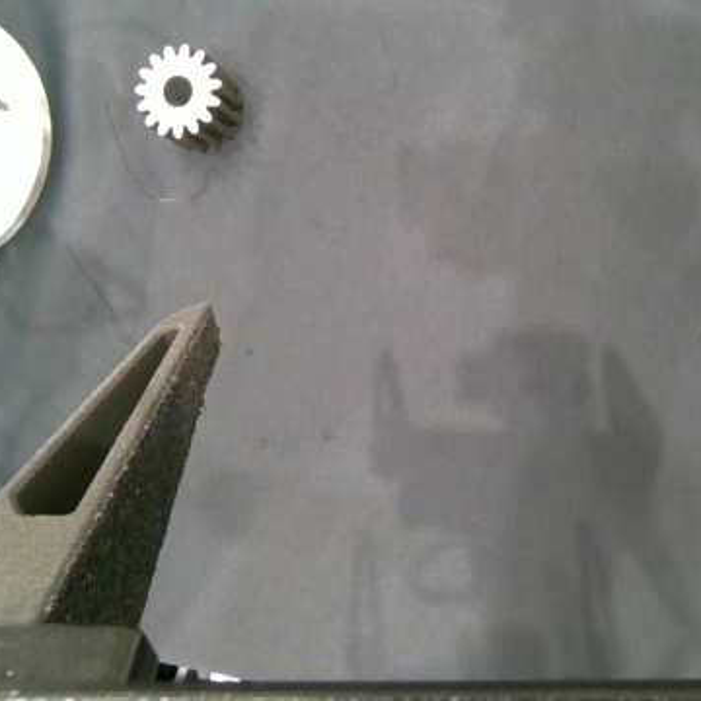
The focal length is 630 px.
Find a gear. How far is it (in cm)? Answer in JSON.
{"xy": [187, 88], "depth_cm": 29.4}
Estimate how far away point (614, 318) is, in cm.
28.3
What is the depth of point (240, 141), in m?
0.31
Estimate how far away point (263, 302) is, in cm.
31.0
